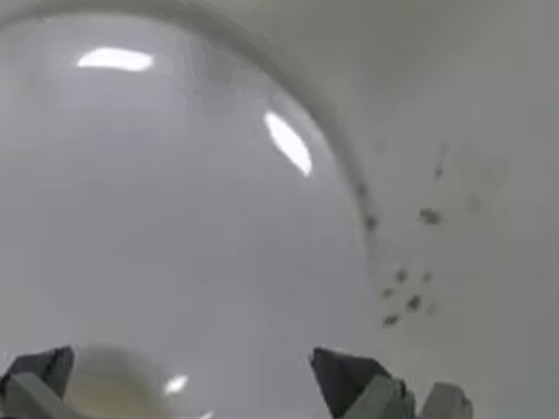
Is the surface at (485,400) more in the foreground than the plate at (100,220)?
no
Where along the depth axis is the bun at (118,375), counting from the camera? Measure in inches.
14.4 inches
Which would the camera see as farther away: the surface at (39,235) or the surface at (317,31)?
the surface at (317,31)
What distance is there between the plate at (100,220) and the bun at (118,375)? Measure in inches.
3.7 inches
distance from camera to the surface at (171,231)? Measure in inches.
14.7 inches
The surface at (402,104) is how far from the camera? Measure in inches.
16.8 inches
